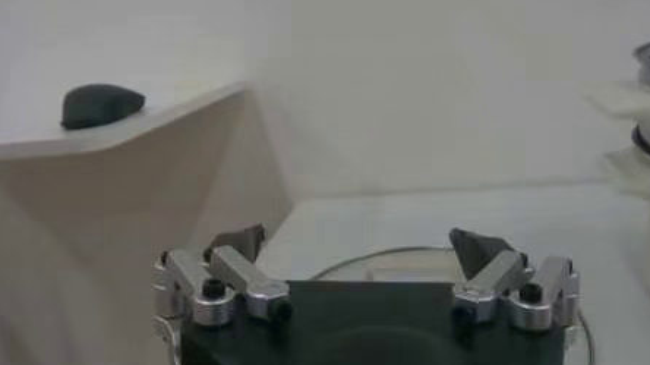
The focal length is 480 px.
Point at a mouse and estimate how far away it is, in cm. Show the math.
Pixel: (98, 104)
Opposite edges: (63, 108), (143, 100)
Span in the image = √((143 − 63)² + (108 − 100)²) = 80 px
True span ≈ 9.0 cm
Depth = focal length × true span ÷ span in the image = 480 × 9.0 ÷ 80 = 54.0 cm
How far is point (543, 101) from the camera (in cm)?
68.1
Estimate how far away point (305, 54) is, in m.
0.75
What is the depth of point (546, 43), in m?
0.66
